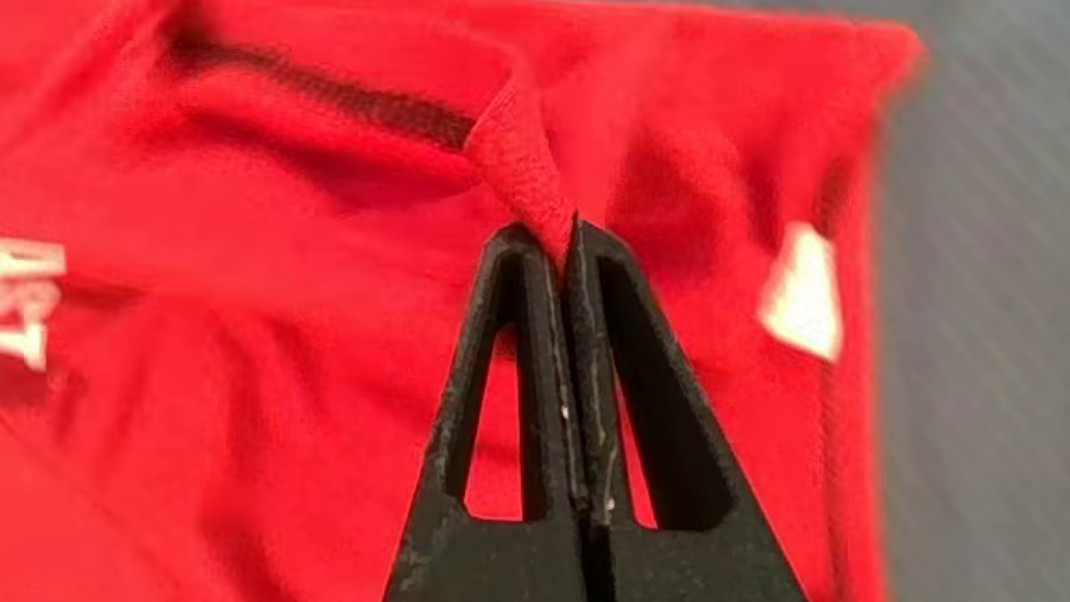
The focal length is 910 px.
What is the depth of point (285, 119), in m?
0.226
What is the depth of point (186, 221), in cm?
23.1
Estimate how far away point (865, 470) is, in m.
0.221
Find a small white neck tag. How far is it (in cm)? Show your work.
Pixel: (803, 295)
Edge pixels: (792, 347), (832, 244)
Apparent span = √((832 - 792)² + (347 - 244)²) = 110 px
Real span ≈ 2.8 cm
Distance from the camera = focal length × real span / apparent span = 910 × 2.8 / 110 = 23.2 cm
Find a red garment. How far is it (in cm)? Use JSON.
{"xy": [164, 430], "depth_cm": 23.7}
